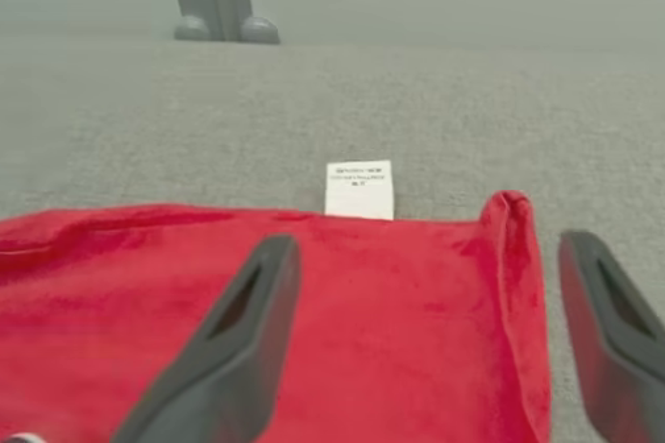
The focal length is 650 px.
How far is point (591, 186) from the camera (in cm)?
28.1
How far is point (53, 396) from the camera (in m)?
0.19
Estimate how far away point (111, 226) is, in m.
0.23
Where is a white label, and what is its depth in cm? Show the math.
Position in the image: (360, 178)
Edges: (327, 190), (393, 190)
Size in pixels = 393 - 327 = 66 px
Real size ≈ 2.6 cm
Distance from the camera = focal length * real size / size in pixels = 650 * 2.6 / 66 = 25.6 cm
